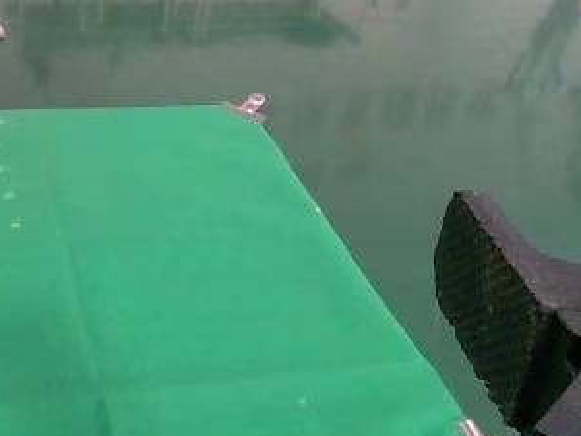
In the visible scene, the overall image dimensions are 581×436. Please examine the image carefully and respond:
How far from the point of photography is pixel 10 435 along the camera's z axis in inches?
29.93

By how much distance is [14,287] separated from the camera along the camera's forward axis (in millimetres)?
919

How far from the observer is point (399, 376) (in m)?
0.880

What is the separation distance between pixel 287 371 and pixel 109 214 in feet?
1.069

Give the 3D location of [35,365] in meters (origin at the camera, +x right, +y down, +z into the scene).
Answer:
(-0.258, 0.150, 0.832)

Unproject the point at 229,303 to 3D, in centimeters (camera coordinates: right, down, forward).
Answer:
(-7.1, 9.3, 94.1)

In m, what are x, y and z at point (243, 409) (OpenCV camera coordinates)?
(-0.049, 0.182, 0.823)

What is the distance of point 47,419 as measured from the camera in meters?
0.782

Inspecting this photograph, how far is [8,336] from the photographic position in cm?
86.0

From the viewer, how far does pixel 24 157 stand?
3.719 feet

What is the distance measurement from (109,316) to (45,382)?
11.2 centimetres

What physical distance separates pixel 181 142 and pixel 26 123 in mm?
236

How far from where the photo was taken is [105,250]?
3.255 ft

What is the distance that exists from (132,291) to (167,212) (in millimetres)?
158

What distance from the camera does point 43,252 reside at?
97.4 cm

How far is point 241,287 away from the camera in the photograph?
0.962 m
